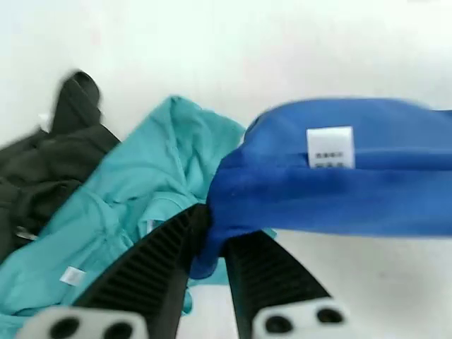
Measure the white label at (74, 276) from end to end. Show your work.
True span ~ 1.6 cm
Endpoints: (64, 272), (81, 280)
Span in pixels = sqrt((81 - 64)**2 + (280 - 272)**2) = 19 px
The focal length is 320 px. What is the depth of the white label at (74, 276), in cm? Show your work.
Depth = focal length * true span / span in pixels = 320 * 1.6 / 19 = 26.9 cm
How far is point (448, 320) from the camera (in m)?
0.265
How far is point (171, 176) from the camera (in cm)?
28.2
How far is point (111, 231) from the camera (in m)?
0.277
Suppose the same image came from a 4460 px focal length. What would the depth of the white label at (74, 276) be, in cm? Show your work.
Depth = focal length * true span / span in pixels = 4460 * 1.6 / 19 = 375.6 cm
